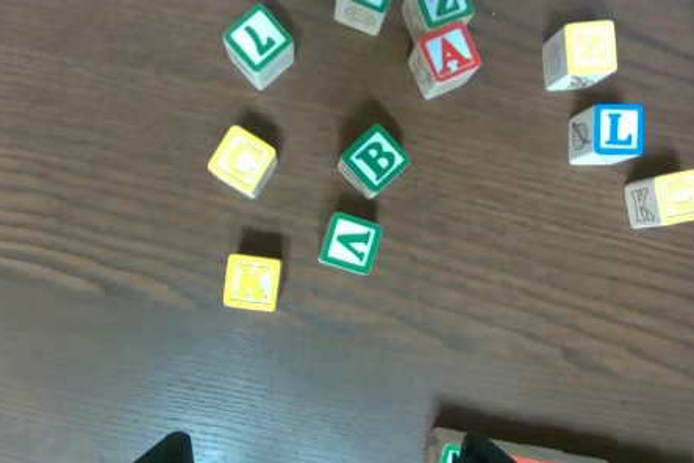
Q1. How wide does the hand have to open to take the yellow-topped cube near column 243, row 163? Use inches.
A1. Best guess: 1.3 inches.

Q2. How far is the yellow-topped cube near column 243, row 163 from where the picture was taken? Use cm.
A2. About 29.1 centimetres from the camera.

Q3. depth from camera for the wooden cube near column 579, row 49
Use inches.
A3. 11.7 inches, roughly.

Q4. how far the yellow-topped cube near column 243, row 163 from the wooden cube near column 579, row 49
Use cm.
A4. About 20.8 centimetres.

